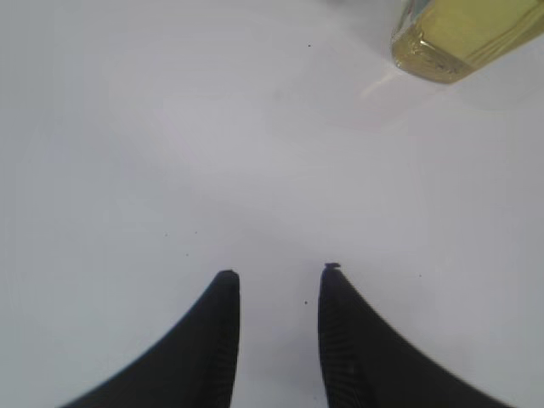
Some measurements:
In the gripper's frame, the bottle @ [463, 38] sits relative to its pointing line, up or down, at 3 inches up.
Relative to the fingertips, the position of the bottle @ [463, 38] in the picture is higher.
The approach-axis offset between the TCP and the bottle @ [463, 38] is 6 inches.
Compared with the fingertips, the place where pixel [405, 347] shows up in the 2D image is lower.
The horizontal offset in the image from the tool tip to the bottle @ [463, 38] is 4 inches to the right.
